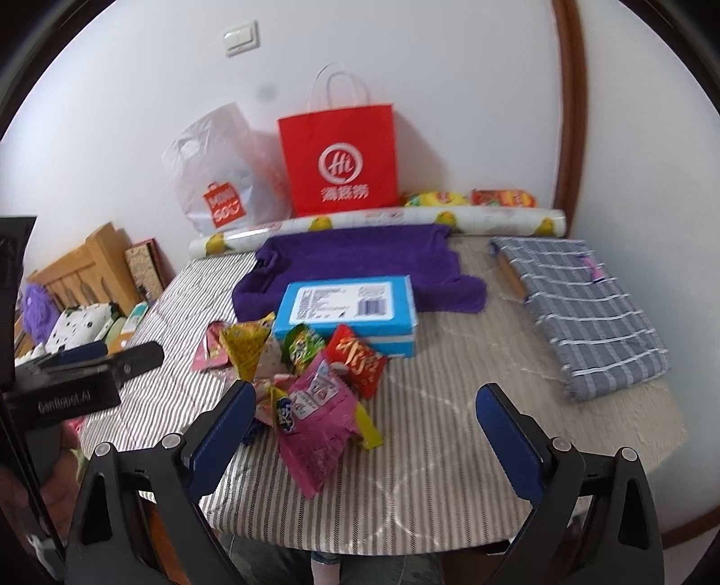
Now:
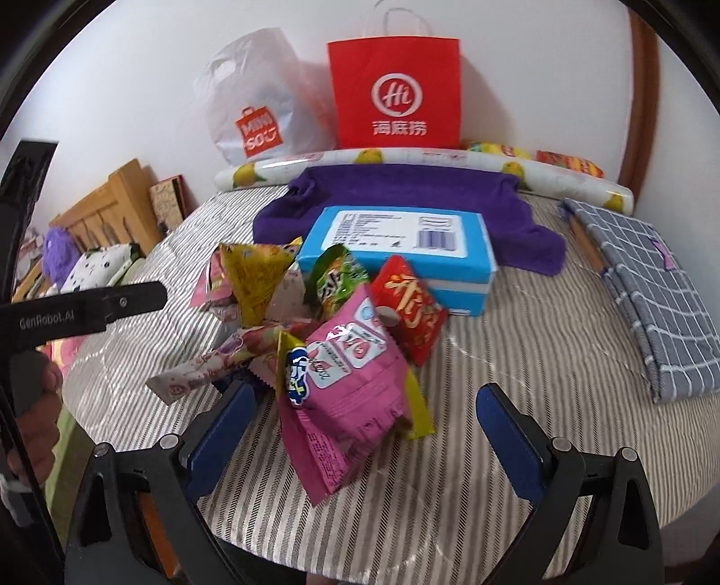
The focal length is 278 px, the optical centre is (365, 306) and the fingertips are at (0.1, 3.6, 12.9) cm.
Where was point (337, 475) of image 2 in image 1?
[320, 476]
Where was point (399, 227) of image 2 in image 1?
[344, 299]
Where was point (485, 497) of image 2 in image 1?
[425, 484]
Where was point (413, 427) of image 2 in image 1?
[364, 440]
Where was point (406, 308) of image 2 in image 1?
[352, 362]
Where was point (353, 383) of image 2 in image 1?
[320, 415]
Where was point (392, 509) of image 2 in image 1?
[360, 497]
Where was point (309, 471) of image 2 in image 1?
[301, 476]
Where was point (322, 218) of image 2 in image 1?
[287, 295]
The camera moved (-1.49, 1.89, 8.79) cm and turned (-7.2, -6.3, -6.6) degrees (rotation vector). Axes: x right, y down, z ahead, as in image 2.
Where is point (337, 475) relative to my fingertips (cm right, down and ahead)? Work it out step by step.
Match in image 1: (320, 476)
Lens distortion: too large to triangulate
Estimated depth ~ 13.7 cm
Right of the camera ~ -1.6 cm
Down from the camera ~ 9.7 cm
From the fingertips = (right, down, depth) - fingertips = (-1.6, 9.7, 13.7) - (0.1, 3.6, 12.9) = (-1.7, 6.1, 0.8) cm
Between the fingers? no
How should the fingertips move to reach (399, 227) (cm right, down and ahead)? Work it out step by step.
Match in image 1: (344, 299)
Lens distortion: too large to triangulate
Estimated depth ~ 22.8 cm
Right of the camera ~ 2.9 cm
Down from the camera ~ -6.7 cm
From the fingertips = (right, down, depth) - fingertips = (2.9, -6.7, 22.8) - (0.1, 3.6, 12.9) = (2.8, -10.3, 9.9) cm
Between the fingers? no
